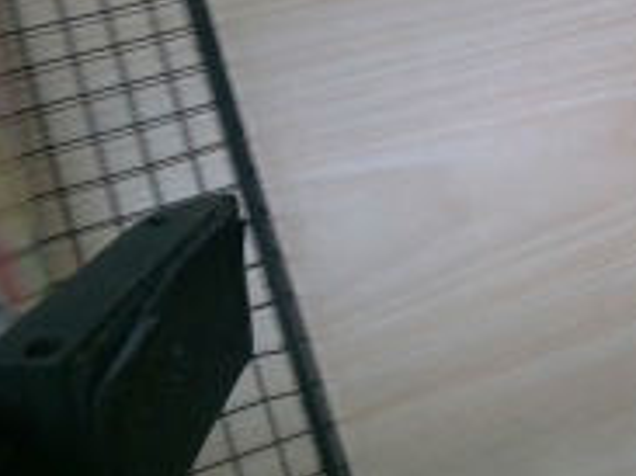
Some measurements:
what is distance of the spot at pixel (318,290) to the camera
roughly 235 mm

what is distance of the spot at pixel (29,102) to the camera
roughly 242 mm

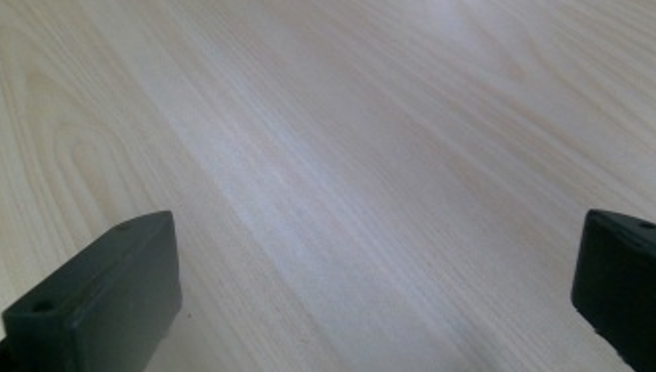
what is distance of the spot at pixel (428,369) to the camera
roughly 127 mm

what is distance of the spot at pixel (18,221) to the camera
roughly 160 mm

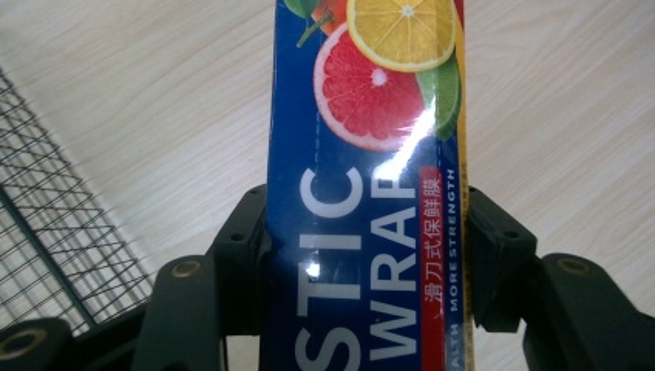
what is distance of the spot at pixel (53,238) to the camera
roughly 216 mm

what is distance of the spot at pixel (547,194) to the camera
roughly 253 mm

